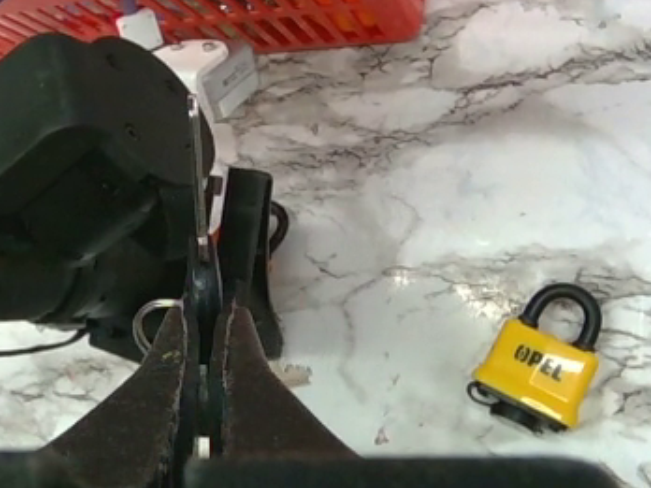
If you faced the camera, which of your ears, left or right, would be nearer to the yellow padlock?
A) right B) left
B)
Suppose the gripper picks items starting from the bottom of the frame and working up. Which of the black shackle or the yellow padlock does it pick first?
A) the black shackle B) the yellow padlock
B)
